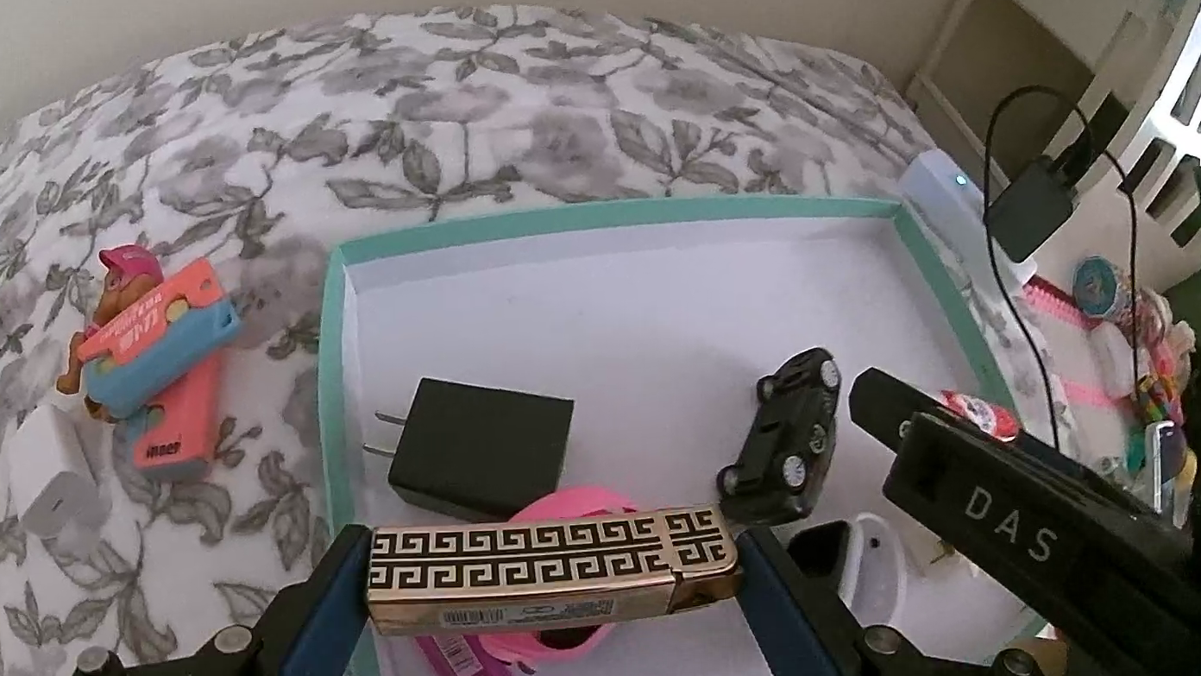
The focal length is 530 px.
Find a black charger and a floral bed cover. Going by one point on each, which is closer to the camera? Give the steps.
Black charger: at (482, 460), depth ≈ 15.6 cm
Floral bed cover: at (469, 102), depth ≈ 27.6 cm
Comparison: 15.6 < 27.6
Closer to the camera: black charger
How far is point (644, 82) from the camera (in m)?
0.304
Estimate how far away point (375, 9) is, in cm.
35.4
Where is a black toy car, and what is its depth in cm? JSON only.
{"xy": [784, 447], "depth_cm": 16.1}
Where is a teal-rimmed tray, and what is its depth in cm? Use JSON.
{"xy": [336, 404], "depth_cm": 16.8}
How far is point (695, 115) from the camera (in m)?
0.292
